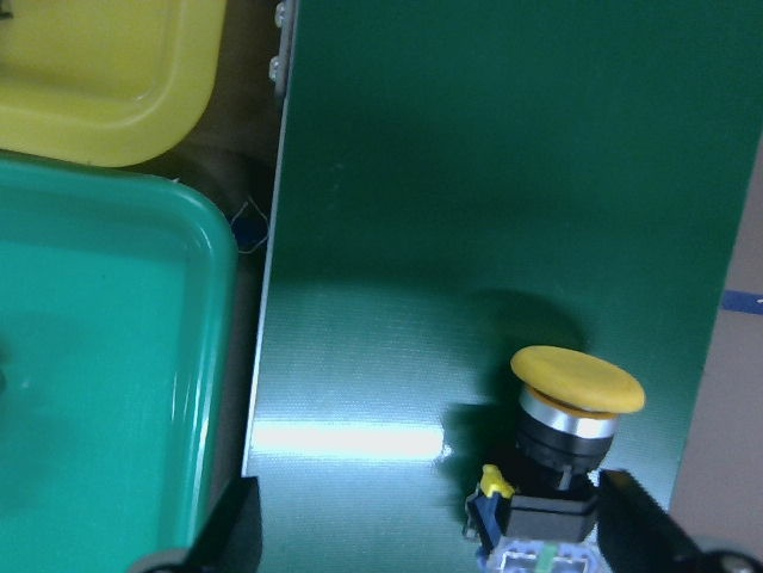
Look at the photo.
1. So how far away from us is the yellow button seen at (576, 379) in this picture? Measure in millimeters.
Close to 156 mm.
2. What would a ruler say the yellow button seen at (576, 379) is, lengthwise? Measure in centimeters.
Roughly 3.8 cm at its longest.
